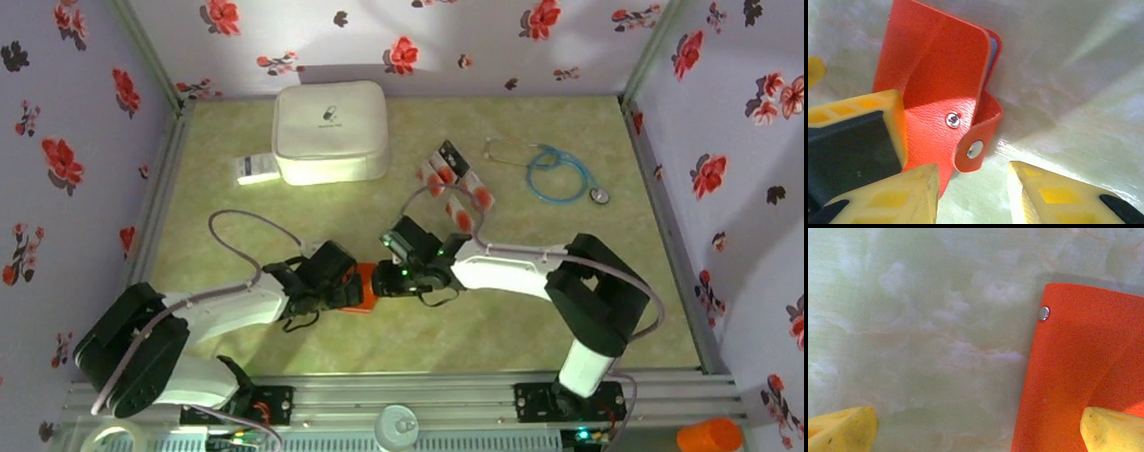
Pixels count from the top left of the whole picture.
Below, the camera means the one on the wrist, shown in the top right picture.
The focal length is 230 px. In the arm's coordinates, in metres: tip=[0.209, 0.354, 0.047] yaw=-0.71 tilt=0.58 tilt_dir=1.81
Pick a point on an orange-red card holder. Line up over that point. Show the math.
Orange-red card holder: at (935, 63)
Spot straight below the gripper: (1004, 144)
Gap right in the image ≈ -0.029 m
Gap up in the image ≈ 0.045 m
Image right, in the arm's axes = (cos(yaw), sin(yaw)) = (cos(-0.71), sin(-0.71)) = (0.758, -0.652)
Image up, in the arm's axes = (-sin(yaw), cos(yaw)) = (0.652, 0.758)
Move = gap right × image right + gap up × image up = -0.029 × (0.758, -0.652) + 0.045 × (0.652, 0.758) = (0.007, 0.053) m
New position = tip + move = (0.209, 0.354) + (0.007, 0.053) = (0.216, 0.407) m
Length of the move = √(0.007² + 0.053²) = 0.053 m
Lined up before moving (within 0.02 m)? 0.053 ≥ 0.02, so no
